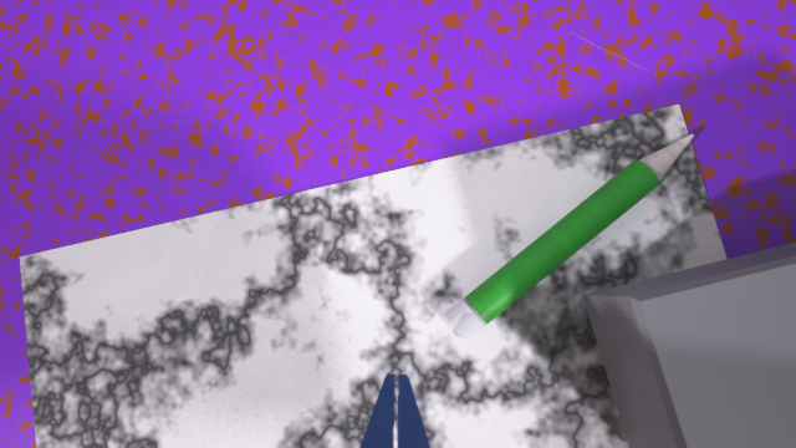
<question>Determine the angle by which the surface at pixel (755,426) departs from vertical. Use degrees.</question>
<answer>90 degrees</answer>
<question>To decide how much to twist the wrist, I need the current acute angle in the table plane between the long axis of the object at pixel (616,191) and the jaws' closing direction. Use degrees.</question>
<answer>40 degrees</answer>
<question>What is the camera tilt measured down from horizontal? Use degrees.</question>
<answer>80 degrees</answer>
